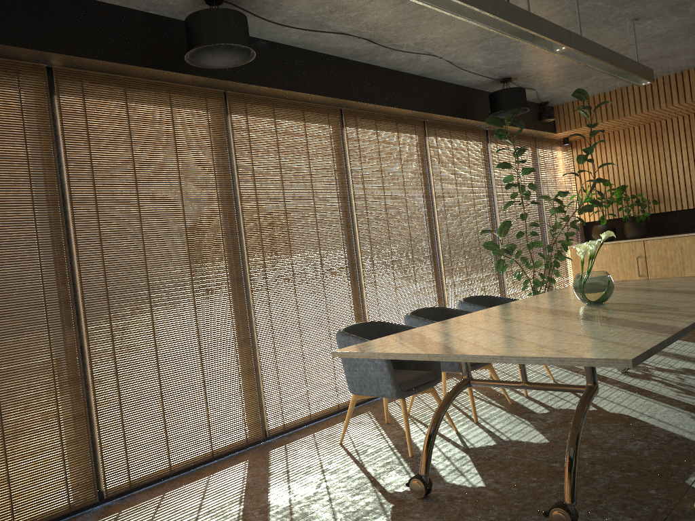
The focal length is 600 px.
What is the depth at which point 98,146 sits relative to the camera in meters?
4.36

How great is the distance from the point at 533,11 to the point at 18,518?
5.63m

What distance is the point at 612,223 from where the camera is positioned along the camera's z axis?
1028cm

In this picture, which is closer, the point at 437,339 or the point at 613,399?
the point at 437,339

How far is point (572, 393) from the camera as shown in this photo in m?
5.60

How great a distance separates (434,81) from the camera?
713 centimetres

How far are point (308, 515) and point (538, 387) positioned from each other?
1.58 m

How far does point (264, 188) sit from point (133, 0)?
1846 mm

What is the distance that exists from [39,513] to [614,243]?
28.1 feet

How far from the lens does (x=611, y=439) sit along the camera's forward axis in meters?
4.27

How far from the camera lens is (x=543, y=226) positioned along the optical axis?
9.43 m

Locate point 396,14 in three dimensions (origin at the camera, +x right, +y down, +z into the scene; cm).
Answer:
(41, -207, 507)

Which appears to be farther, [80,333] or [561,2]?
[561,2]

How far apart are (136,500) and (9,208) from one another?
7.06ft

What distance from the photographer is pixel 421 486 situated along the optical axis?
3.62m

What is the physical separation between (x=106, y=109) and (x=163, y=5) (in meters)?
0.87

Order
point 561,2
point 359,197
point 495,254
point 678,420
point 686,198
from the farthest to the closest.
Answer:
point 686,198 > point 495,254 > point 359,197 > point 561,2 > point 678,420

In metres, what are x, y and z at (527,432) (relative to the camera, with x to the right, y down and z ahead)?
(1.39, 1.33, 4.64)

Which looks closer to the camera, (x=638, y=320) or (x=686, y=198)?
(x=638, y=320)

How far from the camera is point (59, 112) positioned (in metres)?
4.19

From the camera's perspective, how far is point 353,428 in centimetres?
532

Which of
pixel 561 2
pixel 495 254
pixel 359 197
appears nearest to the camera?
pixel 561 2

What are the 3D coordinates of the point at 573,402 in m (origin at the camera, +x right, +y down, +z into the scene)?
(2.00, 1.25, 5.31)
